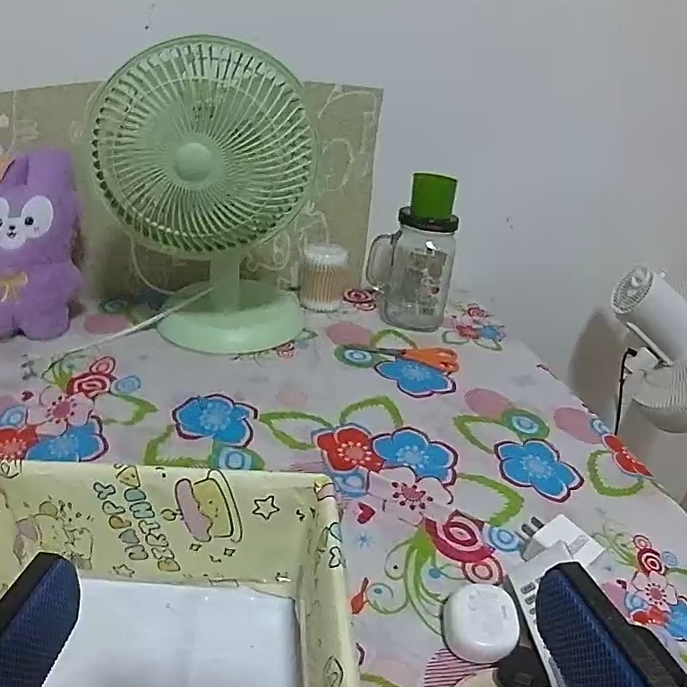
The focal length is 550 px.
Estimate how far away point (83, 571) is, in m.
0.30
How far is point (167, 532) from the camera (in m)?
0.29
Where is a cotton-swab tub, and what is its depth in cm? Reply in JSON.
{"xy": [326, 278], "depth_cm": 67.1}
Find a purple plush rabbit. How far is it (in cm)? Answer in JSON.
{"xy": [29, 257], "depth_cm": 54.5}
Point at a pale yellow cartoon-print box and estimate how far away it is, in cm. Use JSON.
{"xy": [153, 519], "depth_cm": 28.6}
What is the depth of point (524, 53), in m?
0.62
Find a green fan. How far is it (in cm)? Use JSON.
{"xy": [210, 177], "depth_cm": 44.0}
